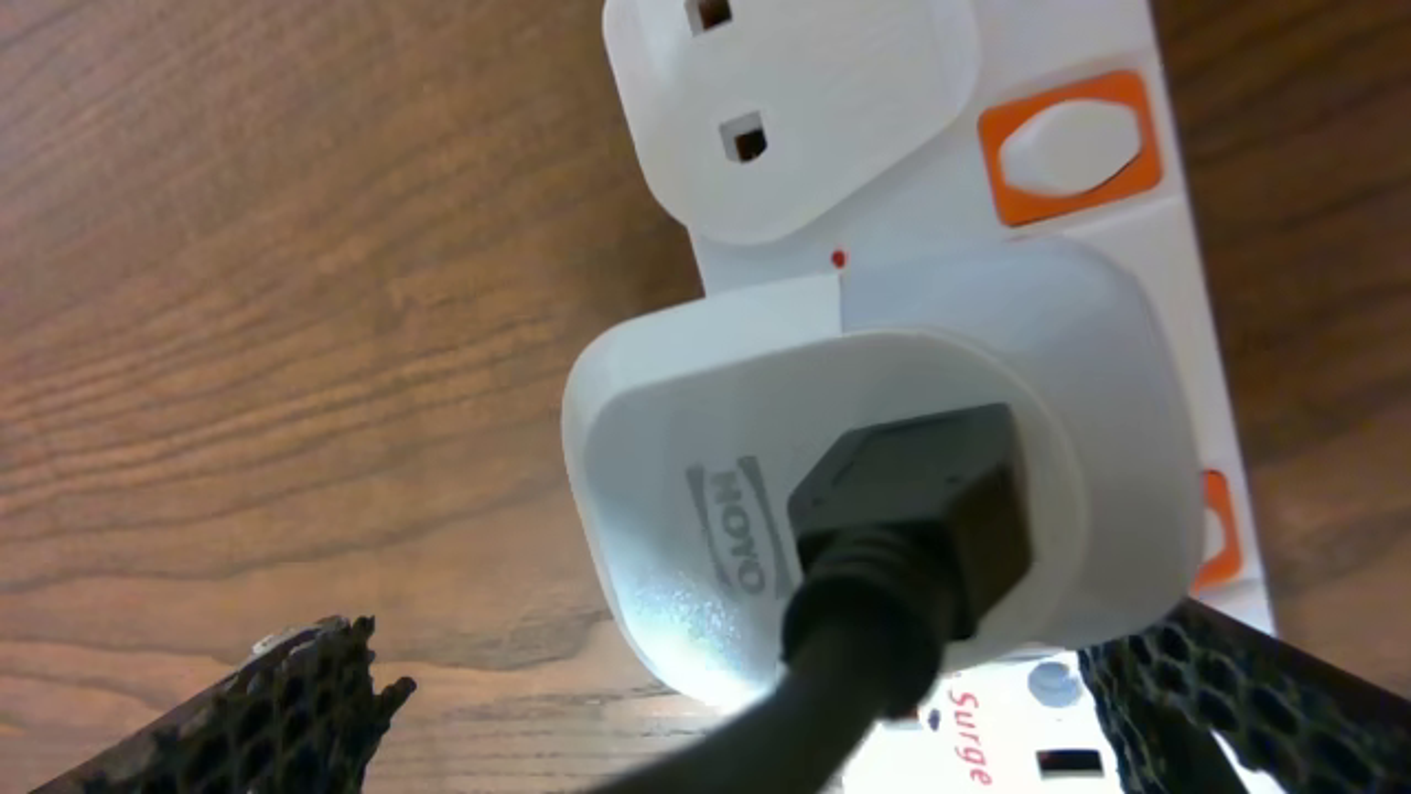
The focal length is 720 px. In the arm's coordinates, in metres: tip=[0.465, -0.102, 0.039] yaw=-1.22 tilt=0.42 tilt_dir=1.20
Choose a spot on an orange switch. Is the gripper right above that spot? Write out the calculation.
Orange switch: at (1068, 144)
Spot straight below the gripper: (697, 656)
Error right in the image ≈ 0.042 m
Error up in the image ≈ 0.066 m
Image right, in the arm's axes = (cos(yaw), sin(yaw)) = (cos(-1.22), sin(-1.22)) = (0.344, -0.939)
Image up, in the arm's axes = (-sin(yaw), cos(yaw)) = (0.939, 0.344)
Move = error right · image right + error up · image up = 0.042 · (0.344, -0.939) + 0.066 · (0.939, 0.344) = (0.076, -0.017) m
New position = tip + move = (0.465, -0.102) + (0.076, -0.017) = (0.541, -0.119) m
Length of the move = √(0.076² + (-0.017)²) = 0.078 m
Lined up (within 0.02 m)? 0.078 ≥ 0.02, so no
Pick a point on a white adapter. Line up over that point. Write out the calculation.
White adapter: at (680, 468)
Spot straight below the gripper: (697, 656)
Error right in the image ≈ 0.002 m
Error up in the image ≈ 0.028 m
Image right, in the arm's axes = (cos(yaw), sin(yaw)) = (cos(-1.22), sin(-1.22)) = (0.344, -0.939)
Image up, in the arm's axes = (-sin(yaw), cos(yaw)) = (0.939, 0.344)
Move = error right · image right + error up · image up = 0.002 · (0.344, -0.939) + 0.028 · (0.939, 0.344) = (0.027, 0.008) m
New position = tip + move = (0.465, -0.102) + (0.027, 0.008) = (0.492, -0.094) m
Length of the move = √(0.027² + 0.008²) = 0.028 m
Already lined up (within 0.02 m)? 0.028 ≥ 0.02, so no
